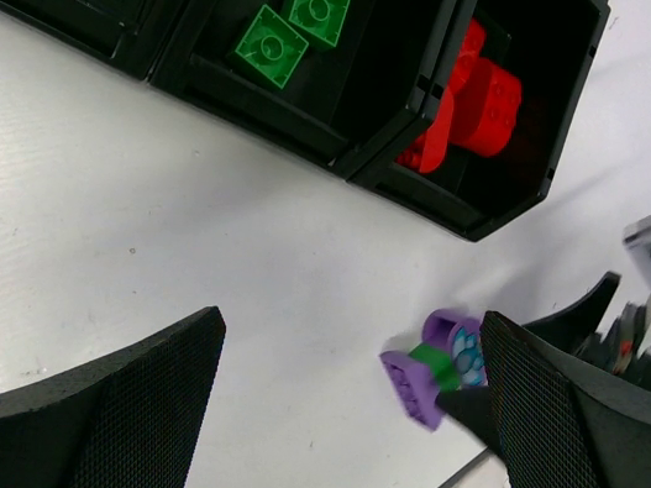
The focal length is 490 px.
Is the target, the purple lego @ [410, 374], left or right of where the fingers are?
Right, that's it.
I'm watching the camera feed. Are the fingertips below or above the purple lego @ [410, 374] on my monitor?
The fingertips appear above the purple lego @ [410, 374] in the photo.
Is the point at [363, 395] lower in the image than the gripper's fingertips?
Yes.
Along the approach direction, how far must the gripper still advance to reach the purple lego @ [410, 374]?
Approximately 7.5 cm.
